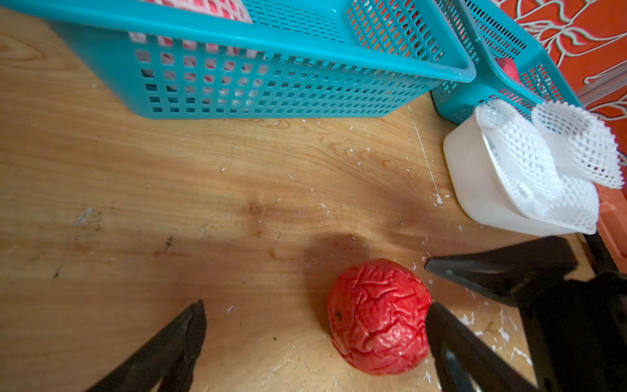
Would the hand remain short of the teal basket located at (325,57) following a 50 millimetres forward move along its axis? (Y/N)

Y.

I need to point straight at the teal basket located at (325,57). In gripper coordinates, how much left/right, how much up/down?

Right by 5 millimetres / up by 94 millimetres.

